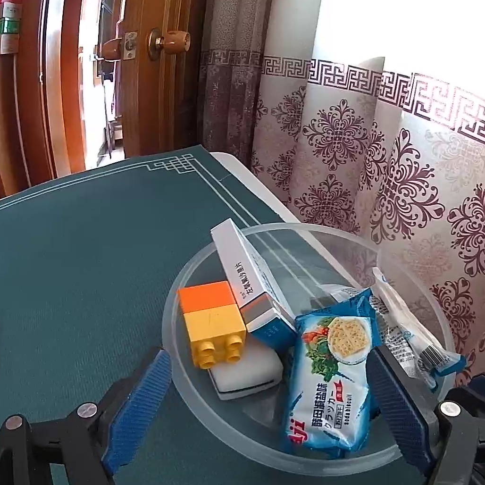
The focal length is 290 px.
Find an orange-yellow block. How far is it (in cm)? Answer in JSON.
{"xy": [214, 322], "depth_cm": 15.5}
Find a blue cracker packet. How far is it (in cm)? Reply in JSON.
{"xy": [330, 395], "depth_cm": 13.8}
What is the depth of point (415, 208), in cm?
29.9
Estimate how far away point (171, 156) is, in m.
0.461
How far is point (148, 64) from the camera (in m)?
0.424
